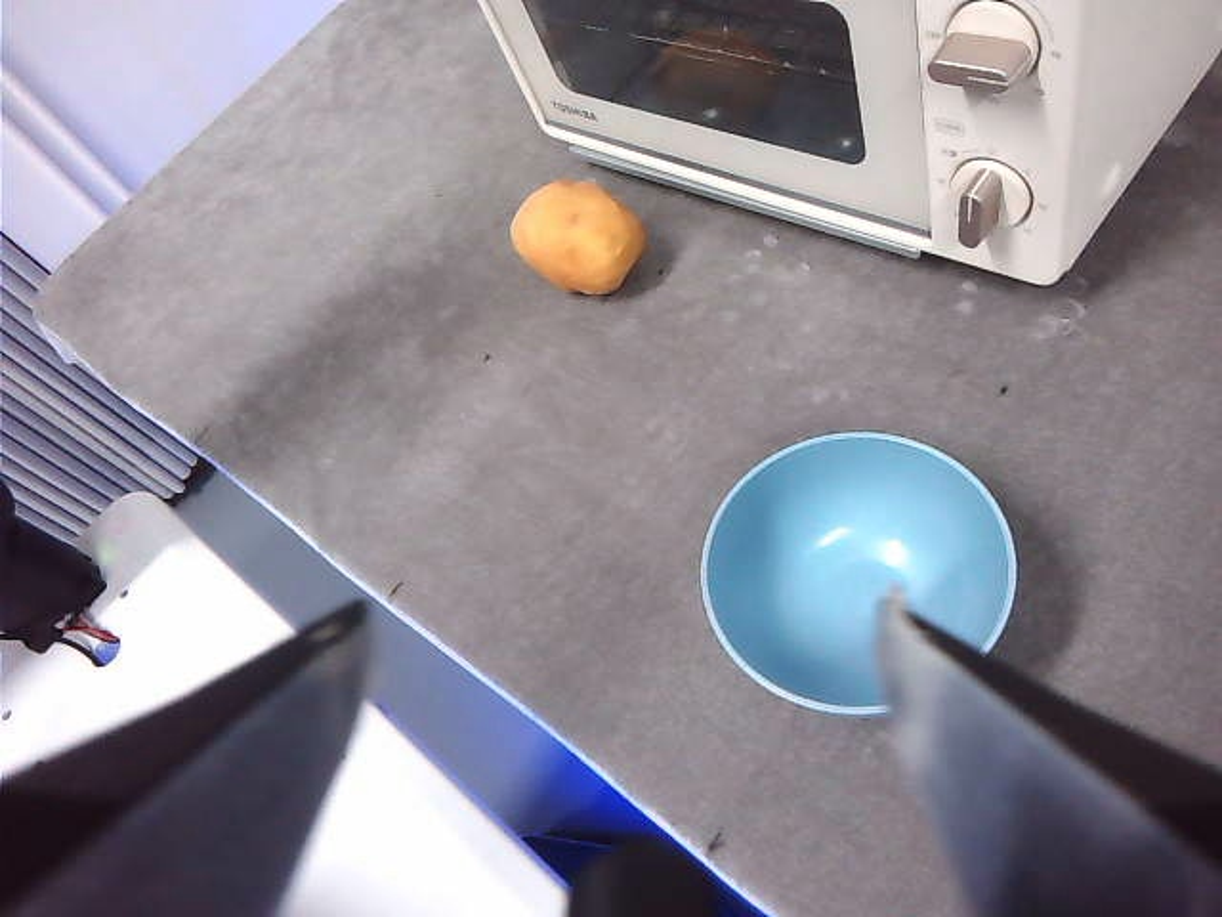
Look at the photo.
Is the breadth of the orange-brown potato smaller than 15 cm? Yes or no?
yes
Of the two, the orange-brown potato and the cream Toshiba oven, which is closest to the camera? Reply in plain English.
That's the cream Toshiba oven.
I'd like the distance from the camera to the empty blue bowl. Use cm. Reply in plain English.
39.7 cm.
